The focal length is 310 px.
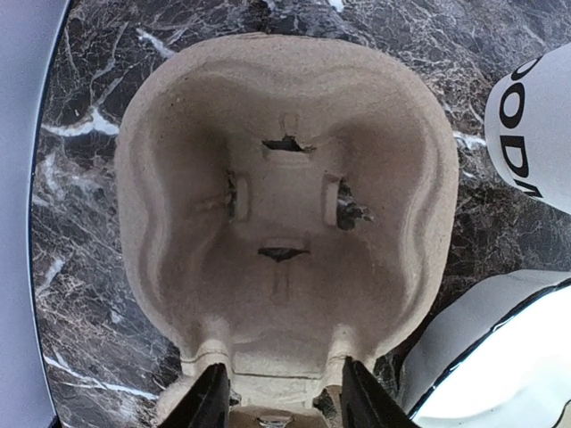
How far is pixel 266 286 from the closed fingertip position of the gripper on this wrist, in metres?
0.03

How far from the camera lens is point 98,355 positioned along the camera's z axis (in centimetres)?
15.4

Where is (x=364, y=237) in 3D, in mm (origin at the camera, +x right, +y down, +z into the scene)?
(33, 9, 114)

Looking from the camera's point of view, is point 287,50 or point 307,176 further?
point 307,176

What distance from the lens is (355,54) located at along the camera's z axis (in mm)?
65

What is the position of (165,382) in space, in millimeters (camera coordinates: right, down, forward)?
(-67, 100, 155)

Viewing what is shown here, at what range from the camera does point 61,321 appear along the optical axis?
0.15m

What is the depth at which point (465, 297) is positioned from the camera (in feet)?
0.41

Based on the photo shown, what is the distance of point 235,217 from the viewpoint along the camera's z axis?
122 millimetres

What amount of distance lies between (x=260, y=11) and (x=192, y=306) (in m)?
0.12

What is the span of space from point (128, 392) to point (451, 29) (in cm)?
27.3

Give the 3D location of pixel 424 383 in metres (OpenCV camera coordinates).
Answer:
(0.061, 0.070, 0.104)

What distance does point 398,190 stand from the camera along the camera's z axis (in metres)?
0.09

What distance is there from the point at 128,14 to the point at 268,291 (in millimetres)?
140

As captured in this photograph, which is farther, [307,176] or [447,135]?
[307,176]

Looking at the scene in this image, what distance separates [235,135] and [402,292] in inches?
3.07

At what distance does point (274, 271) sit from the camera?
11.6cm

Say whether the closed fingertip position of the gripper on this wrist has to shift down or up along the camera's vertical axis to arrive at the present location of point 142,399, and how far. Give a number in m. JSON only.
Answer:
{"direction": "down", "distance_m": 0.065}

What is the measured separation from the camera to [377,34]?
110 millimetres

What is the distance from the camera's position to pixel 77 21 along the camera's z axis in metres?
0.11

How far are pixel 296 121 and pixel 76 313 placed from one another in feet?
0.53

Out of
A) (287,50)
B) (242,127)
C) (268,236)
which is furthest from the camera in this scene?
(268,236)

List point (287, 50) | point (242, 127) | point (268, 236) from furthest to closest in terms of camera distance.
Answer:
1. point (268, 236)
2. point (242, 127)
3. point (287, 50)

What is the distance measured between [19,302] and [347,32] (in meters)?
0.30

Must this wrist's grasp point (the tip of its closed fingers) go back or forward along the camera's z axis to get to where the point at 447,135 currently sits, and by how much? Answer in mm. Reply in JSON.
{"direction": "back", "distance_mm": 22}

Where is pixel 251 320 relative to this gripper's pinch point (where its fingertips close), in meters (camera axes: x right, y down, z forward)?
(-0.011, -0.019, 0.005)
